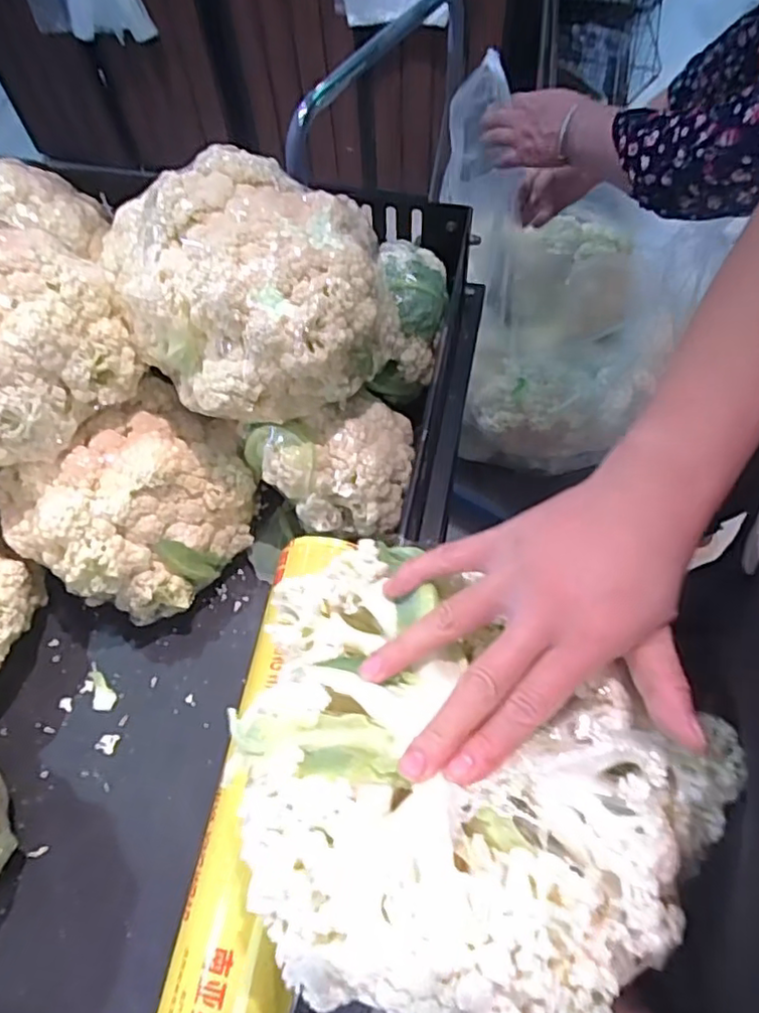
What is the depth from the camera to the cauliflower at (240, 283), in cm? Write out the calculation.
Edges: (102, 262), (377, 264)
Real span parallel to the image plane ~ 21.0 cm
Span in the image = sqrt((377 - 102)**2 + (264 - 262)**2) = 275 px
Focal length ~ 630 px
Distance = focal length * real span / span in the image = 630 * 21.0 / 275 = 48.1 cm
